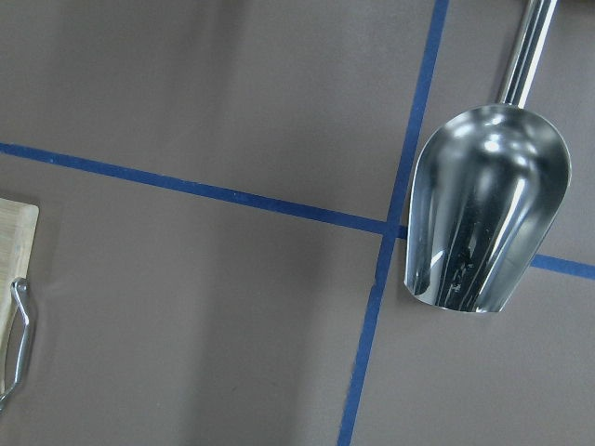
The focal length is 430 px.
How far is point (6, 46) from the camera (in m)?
0.37
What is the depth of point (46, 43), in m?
0.37
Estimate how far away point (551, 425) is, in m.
0.32
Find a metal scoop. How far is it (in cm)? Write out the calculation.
Position in the image: (484, 217)
Edges: (440, 126), (566, 189)
Apparent size = sqrt((566 - 440)^2 + (189 - 126)^2) = 141 px
True size: about 9.0 cm
Depth = focal length * true size / apparent size = 430 * 9.0 / 141 = 27.4 cm
